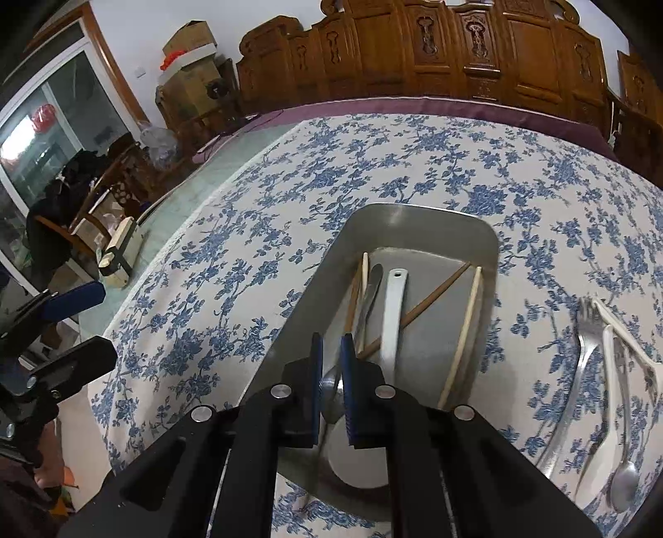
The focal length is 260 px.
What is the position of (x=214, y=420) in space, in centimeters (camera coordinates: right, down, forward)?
(-3.4, 4.2, 6.2)

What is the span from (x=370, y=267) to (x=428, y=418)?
0.577 feet

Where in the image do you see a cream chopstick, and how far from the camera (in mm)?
(466, 327), 173 mm

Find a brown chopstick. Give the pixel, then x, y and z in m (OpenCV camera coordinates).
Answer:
[439, 292], at (0.090, 0.011, 0.197)

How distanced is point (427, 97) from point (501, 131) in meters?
0.692

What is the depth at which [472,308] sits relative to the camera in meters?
0.180

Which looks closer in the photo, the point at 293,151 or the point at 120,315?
the point at 120,315

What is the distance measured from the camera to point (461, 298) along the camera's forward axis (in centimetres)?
18.9

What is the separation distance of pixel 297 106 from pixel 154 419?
1.573 metres

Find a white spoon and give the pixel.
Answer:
[609,344]

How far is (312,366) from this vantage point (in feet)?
0.310

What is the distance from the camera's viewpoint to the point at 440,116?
41.3cm

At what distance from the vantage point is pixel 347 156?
394mm

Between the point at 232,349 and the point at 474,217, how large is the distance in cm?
24.2

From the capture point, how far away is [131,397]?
0.743 feet

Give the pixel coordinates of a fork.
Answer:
(586, 331)

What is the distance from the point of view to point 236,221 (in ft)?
1.215

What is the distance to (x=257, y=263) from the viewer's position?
0.962 ft

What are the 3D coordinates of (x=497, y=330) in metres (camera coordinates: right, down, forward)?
(0.131, 0.040, 0.166)

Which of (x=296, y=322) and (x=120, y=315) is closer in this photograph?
(x=296, y=322)

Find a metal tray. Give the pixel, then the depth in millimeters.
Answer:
[414,215], 199 millimeters

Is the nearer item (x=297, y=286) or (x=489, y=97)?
(x=297, y=286)

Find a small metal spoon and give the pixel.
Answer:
(623, 480)
